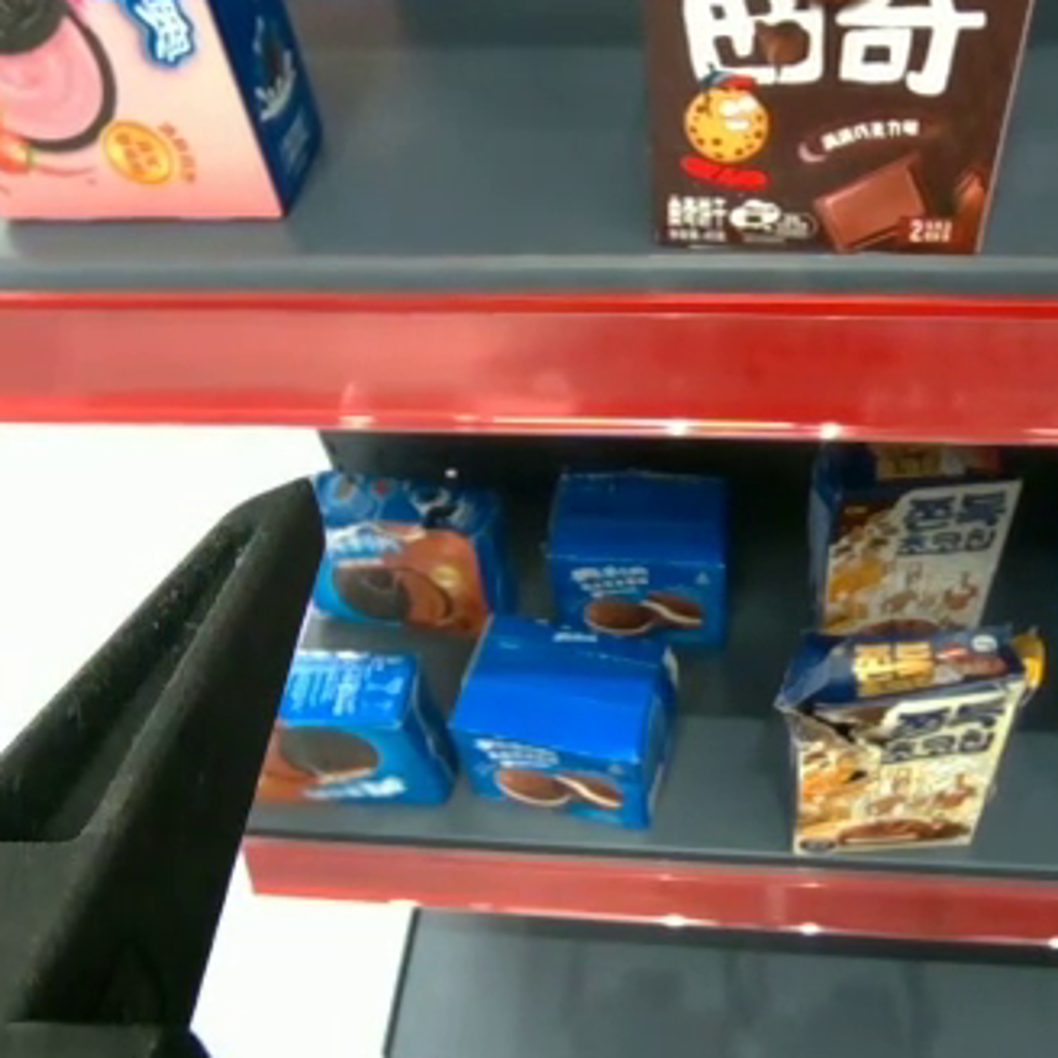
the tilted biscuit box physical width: 108 mm
